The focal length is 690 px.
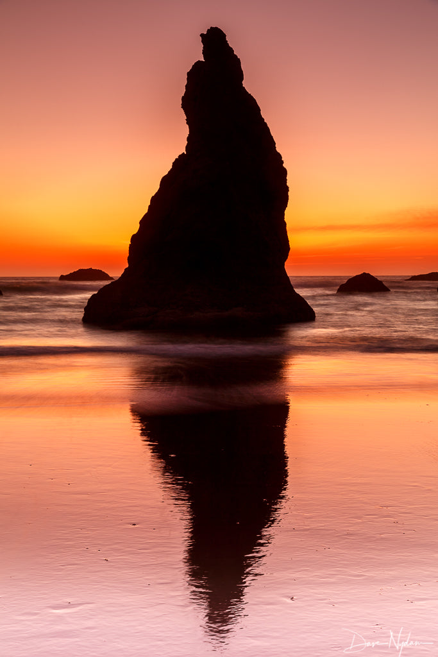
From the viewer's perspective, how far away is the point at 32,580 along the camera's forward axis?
434 centimetres

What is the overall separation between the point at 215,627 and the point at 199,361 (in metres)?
14.6

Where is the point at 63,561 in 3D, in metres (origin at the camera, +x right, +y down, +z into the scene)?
(-1.05, 1.56, 4.63)

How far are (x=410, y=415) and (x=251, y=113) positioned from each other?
2625 cm

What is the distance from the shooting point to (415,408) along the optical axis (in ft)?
34.8

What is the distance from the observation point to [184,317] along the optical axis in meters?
30.3

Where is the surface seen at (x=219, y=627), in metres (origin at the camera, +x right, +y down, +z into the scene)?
(0.00, 1.65, 3.79)

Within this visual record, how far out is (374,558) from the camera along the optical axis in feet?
15.4

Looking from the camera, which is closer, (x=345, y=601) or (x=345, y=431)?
(x=345, y=601)

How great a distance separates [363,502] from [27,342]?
67.1 ft

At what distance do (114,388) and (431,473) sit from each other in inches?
293

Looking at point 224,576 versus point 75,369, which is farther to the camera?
point 75,369

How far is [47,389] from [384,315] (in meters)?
34.9

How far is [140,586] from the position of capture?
4246 mm

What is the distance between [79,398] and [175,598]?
26.0ft

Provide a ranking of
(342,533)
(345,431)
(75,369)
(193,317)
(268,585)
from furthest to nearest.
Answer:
(193,317)
(75,369)
(345,431)
(342,533)
(268,585)

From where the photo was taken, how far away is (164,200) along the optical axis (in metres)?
33.1

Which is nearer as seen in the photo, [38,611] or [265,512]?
[38,611]

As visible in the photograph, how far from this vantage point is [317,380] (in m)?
14.3

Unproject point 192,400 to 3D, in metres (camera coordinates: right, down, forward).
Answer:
(-0.46, 1.23, 11.88)

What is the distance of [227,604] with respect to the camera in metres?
4.05

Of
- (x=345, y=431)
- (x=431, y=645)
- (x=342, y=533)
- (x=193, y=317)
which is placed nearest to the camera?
(x=431, y=645)

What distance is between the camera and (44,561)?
4.63 meters
